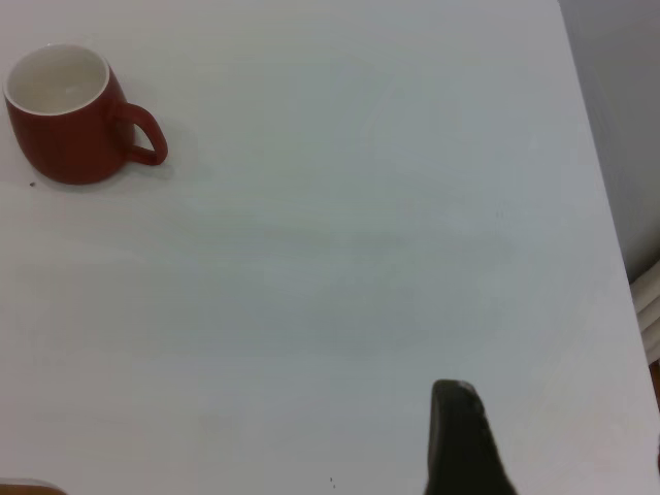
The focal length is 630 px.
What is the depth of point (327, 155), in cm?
58.3
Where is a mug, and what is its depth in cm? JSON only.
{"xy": [67, 112], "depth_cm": 47.1}
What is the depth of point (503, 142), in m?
0.60
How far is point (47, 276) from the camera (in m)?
0.50
